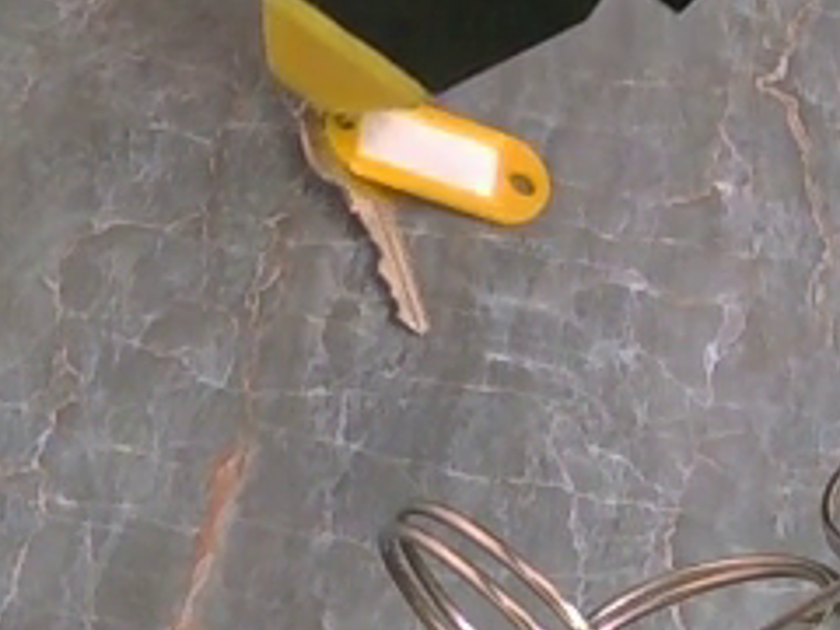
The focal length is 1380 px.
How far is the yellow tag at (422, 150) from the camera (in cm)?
28.7
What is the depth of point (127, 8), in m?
0.29
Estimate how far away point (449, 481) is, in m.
0.26
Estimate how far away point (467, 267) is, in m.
0.28
